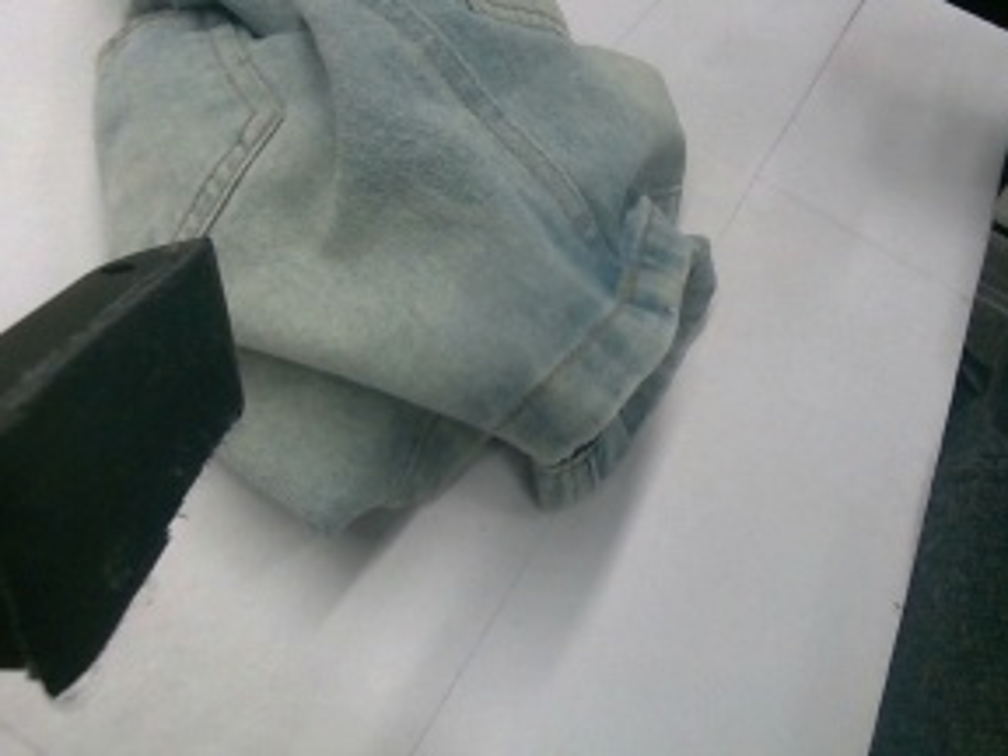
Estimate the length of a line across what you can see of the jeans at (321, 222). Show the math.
Physical size ≈ 17.0 cm
Opposite edges: (103, 222), (677, 222)
Size in the image = 677 - 103 = 574 px
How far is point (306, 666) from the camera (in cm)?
18.9
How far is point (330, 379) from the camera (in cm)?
20.0
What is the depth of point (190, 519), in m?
0.20
